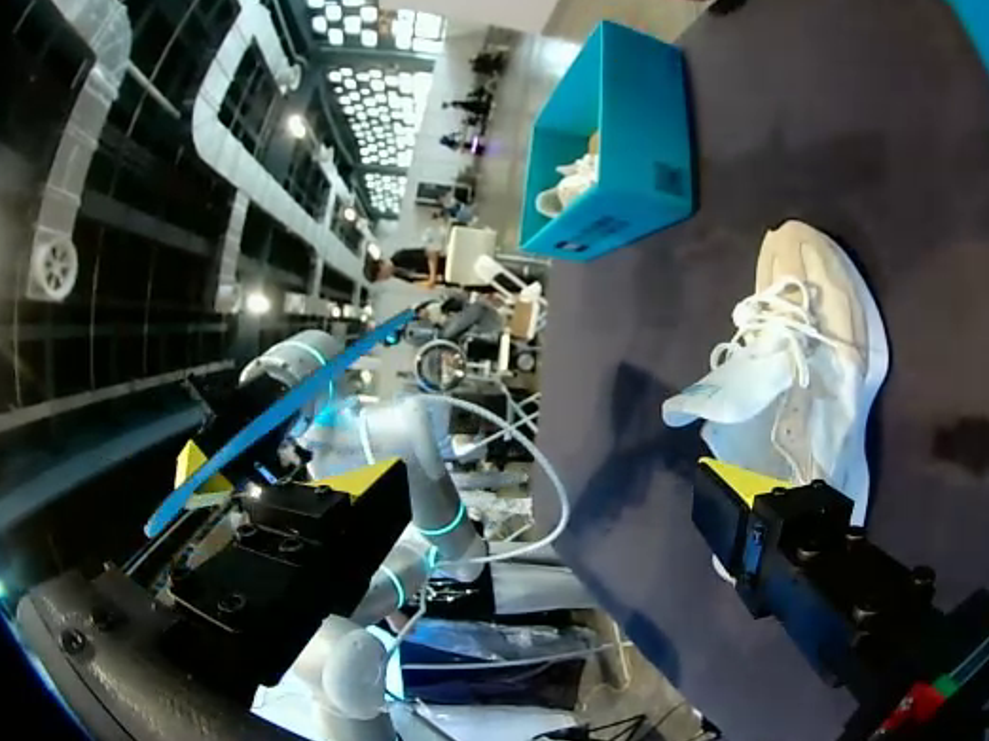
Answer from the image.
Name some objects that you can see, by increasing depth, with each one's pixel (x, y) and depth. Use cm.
1. white sneaker: [791, 397]; 21.2 cm
2. teal box: [626, 84]; 46.6 cm
3. white sneaker: [578, 177]; 60.7 cm

